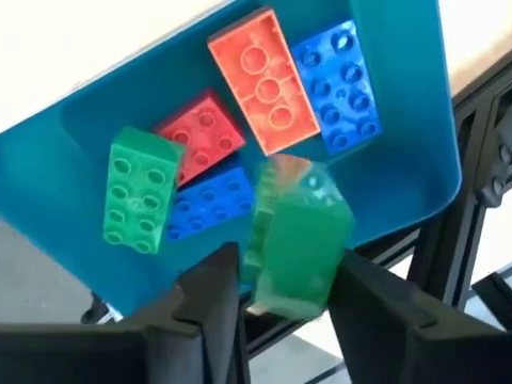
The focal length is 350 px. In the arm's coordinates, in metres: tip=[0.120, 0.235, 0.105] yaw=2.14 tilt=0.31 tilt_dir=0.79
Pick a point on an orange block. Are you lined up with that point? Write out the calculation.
Orange block: at (264, 79)
Going straight down, the gripper lands at: (285, 252)
Offset right in the picture ≈ 0.001 m
Offset up in the picture ≈ 0.027 m
Picture right, in the arm's axes = (cos(yaw), sin(yaw)) = (cos(2.14), sin(2.14)) = (-0.539, 0.842)
Picture up, in the arm's axes = (-sin(yaw), cos(yaw)) = (-0.842, -0.539)
Move = offset right · picture right + offset up · picture up = 0.001 · (-0.539, 0.842) + 0.027 · (-0.842, -0.539) = (-0.023, -0.014) m
Target = tip + move = (0.120, 0.235) + (-0.023, -0.014) = (0.097, 0.221) m
Distance to move = √((-0.023)² + (-0.014)²) = 0.027 m
Lined up (within 0.02 m)? 0.027 ≥ 0.02, so no
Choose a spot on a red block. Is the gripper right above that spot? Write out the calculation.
Red block: at (194, 134)
Going straight down, the gripper lands at: (285, 252)
Offset right in the picture ≈ -0.034 m
Offset up in the picture ≈ -0.003 m
Picture right, in the arm's axes = (cos(yaw), sin(yaw)) = (cos(2.14), sin(2.14)) = (-0.539, 0.842)
Picture up, in the arm's axes = (-sin(yaw), cos(yaw)) = (-0.842, -0.539)
Move = offset right · picture right + offset up · picture up = -0.034 · (-0.539, 0.842) + (-0.003) · (-0.842, -0.539) = (0.021, -0.027) m
Target = tip + move = (0.120, 0.235) + (0.021, -0.027) = (0.141, 0.208) m
Distance to move = √(0.021² + (-0.027)²) = 0.034 m
Lined up (within 0.02 m)? 0.034 ≥ 0.02, so no
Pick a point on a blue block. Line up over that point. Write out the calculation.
Blue block: at (342, 82)
Going straight down, the gripper lands at: (285, 252)
Offset right in the picture ≈ 0.040 m
Offset up in the picture ≈ 0.022 m
Picture right, in the arm's axes = (cos(yaw), sin(yaw)) = (cos(2.14), sin(2.14)) = (-0.539, 0.842)
Picture up, in the arm's axes = (-sin(yaw), cos(yaw)) = (-0.842, -0.539)
Move = offset right · picture right + offset up · picture up = 0.040 · (-0.539, 0.842) + 0.022 · (-0.842, -0.539) = (-0.040, 0.022) m
Target = tip + move = (0.120, 0.235) + (-0.040, 0.022) = (0.080, 0.257) m
Distance to move = √((-0.040)² + 0.022²) = 0.046 m
Lined up before the move (within 0.02 m)? 0.046 ≥ 0.02, so no
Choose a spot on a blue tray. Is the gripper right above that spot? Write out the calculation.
Blue tray: at (411, 160)
Going straight down, the gripper lands at: (285, 252)
Offset right in the picture ≈ 0.078 m
Offset up in the picture ≈ -0.014 m, after correcting for the viewing angle (in raw pixels, the point is above the landing spot)
Picture right, in the arm's axes = (cos(yaw), sin(yaw)) = (cos(2.14), sin(2.14)) = (-0.539, 0.842)
Picture up, in the arm's axes = (-sin(yaw), cos(yaw)) = (-0.842, -0.539)
Move = offset right · picture right + offset up · picture up = 0.078 · (-0.539, 0.842) + (-0.014) · (-0.842, -0.539) = (-0.030, 0.073) m
Target = tip + move = (0.120, 0.235) + (-0.030, 0.073) = (0.090, 0.308) m
Distance to move = √((-0.030)² + 0.073²) = 0.079 m
Lined up (within 0.02 m)? 0.079 ≥ 0.02, so no
